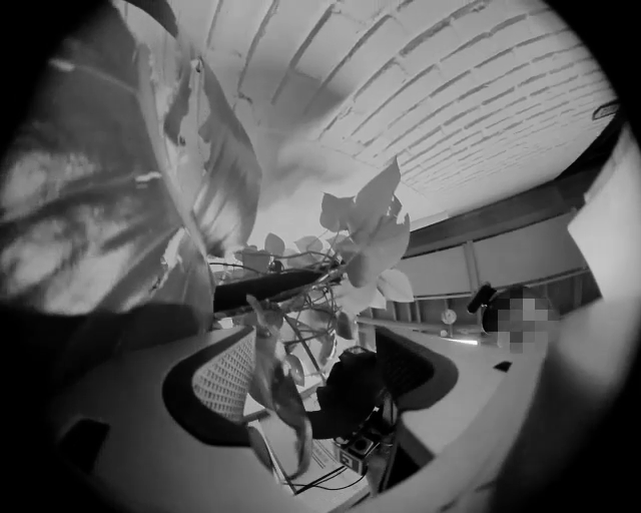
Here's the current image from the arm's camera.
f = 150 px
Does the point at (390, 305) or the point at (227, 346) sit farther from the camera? point at (390, 305)
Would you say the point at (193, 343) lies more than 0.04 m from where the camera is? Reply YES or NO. YES
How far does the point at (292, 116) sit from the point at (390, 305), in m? 2.89
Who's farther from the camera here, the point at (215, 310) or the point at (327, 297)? point at (327, 297)
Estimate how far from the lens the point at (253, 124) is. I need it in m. 0.24
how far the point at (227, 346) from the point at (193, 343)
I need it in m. 0.02
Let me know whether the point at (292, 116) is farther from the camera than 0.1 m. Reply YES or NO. YES
